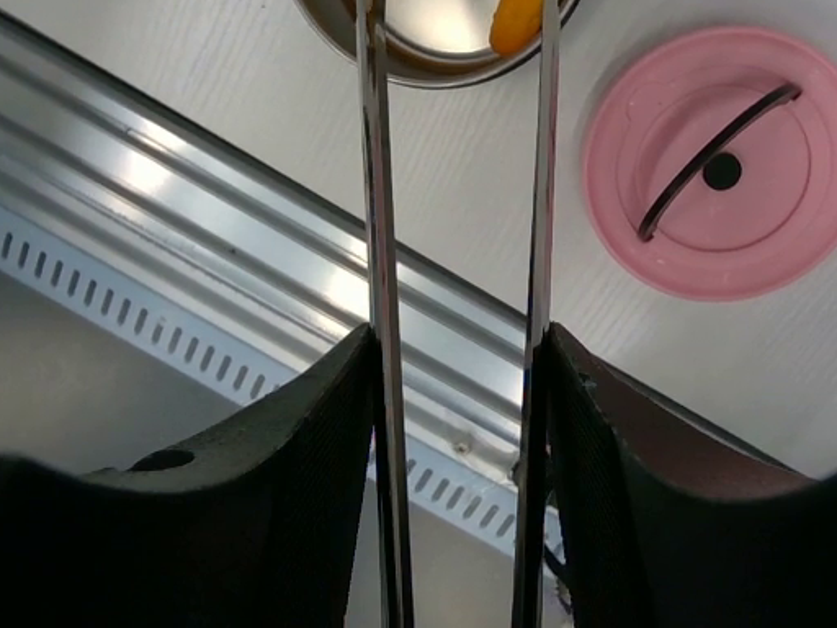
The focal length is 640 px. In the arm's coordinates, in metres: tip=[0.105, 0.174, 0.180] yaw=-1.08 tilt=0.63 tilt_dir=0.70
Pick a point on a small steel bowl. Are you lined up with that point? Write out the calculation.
Small steel bowl: at (438, 13)
Where the gripper would land, going straight down: (515, 194)
Gap right in the image ~ -0.036 m
Gap up in the image ~ 0.084 m
Image right, in the arm's axes = (cos(yaw), sin(yaw)) = (cos(-1.08), sin(-1.08)) = (0.471, -0.882)
Image up, in the arm's axes = (-sin(yaw), cos(yaw)) = (0.882, 0.471)
Move = gap right * image right + gap up * image up = -0.036 * (0.471, -0.882) + 0.084 * (0.882, 0.471) = (0.057, 0.071) m
Target = tip + move = (0.105, 0.174) + (0.057, 0.071) = (0.162, 0.245) m
Distance to move = sqrt(0.057**2 + 0.071**2) = 0.091 m
Lined up (within 0.02 m)? 0.091 >= 0.02, so no
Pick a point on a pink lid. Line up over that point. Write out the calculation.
Pink lid: at (770, 206)
Where the gripper would land, going straight down: (515, 194)
Gap right in the image ~ 0.115 m
Gap up in the image ~ 0.002 m
Image right, in the arm's axes = (cos(yaw), sin(yaw)) = (cos(-1.08), sin(-1.08)) = (0.471, -0.882)
Image up, in the arm's axes = (-sin(yaw), cos(yaw)) = (0.882, 0.471)
Move = gap right * image right + gap up * image up = 0.115 * (0.471, -0.882) + 0.002 * (0.882, 0.471) = (0.056, -0.100) m
Target = tip + move = (0.105, 0.174) + (0.056, -0.100) = (0.161, 0.074) m
Distance to move = sqrt(0.056**2 + (-0.100)**2) = 0.115 m
Lined up before the move (within 0.02 m)? 0.115 >= 0.02, so no
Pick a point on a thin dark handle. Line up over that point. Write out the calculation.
Thin dark handle: at (788, 92)
Where the gripper would land, going straight down: (515, 194)
Gap right in the image ~ 0.113 m
Gap up in the image ~ 0.052 m
Image right, in the arm's axes = (cos(yaw), sin(yaw)) = (cos(-1.08), sin(-1.08)) = (0.471, -0.882)
Image up, in the arm's axes = (-sin(yaw), cos(yaw)) = (0.882, 0.471)
Move = gap right * image right + gap up * image up = 0.113 * (0.471, -0.882) + 0.052 * (0.882, 0.471) = (0.099, -0.075) m
Target = tip + move = (0.105, 0.174) + (0.099, -0.075) = (0.204, 0.099) m
Distance to move = sqrt(0.099**2 + (-0.075)**2) = 0.124 m
Lined up before the move (within 0.02 m)? 0.124 >= 0.02, so no
